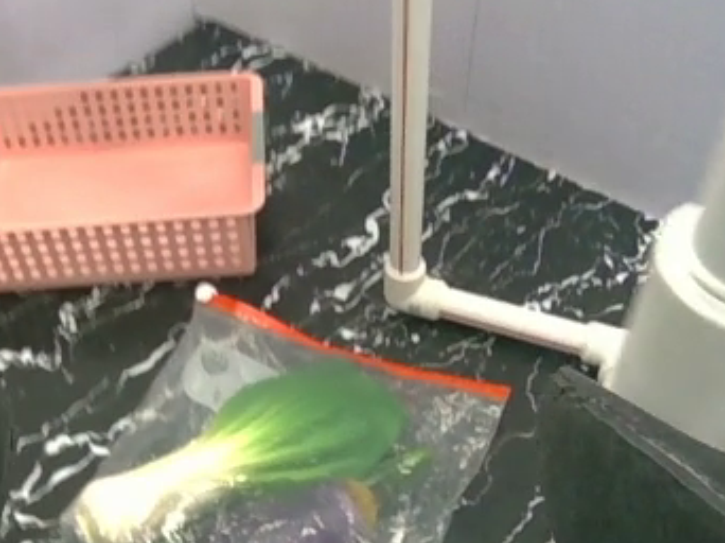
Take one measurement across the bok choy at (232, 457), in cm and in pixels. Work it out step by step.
True span ≈ 24.4 cm
Edge pixels: (71, 516), (398, 397)
Span in the image = √((398 - 71)² + (516 - 397)²) = 348 px
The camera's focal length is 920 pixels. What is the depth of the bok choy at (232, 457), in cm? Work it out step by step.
Depth = focal length · true span / span in the image = 920 · 24.4 / 348 = 64.5 cm
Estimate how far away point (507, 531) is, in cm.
63.9
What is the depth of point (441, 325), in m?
0.77
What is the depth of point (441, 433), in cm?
69.7
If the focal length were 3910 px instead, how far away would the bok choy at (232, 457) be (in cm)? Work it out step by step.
Depth = focal length · true span / span in the image = 3910 · 24.4 / 348 = 274.1 cm
